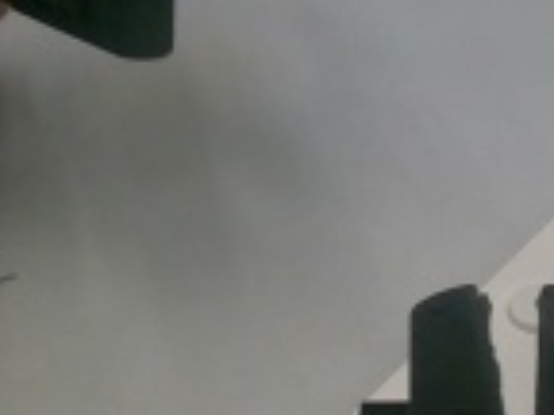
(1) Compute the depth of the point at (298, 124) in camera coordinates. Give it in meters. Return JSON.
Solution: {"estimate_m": 0.350}
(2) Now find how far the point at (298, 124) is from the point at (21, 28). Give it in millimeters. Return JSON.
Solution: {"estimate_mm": 174}
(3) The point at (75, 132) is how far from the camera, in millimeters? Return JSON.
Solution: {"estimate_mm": 374}
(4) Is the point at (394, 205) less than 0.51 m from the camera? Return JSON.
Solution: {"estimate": true}
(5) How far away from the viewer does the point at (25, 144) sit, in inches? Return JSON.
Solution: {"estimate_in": 14.7}
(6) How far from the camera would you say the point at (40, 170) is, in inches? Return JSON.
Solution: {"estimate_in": 14.1}
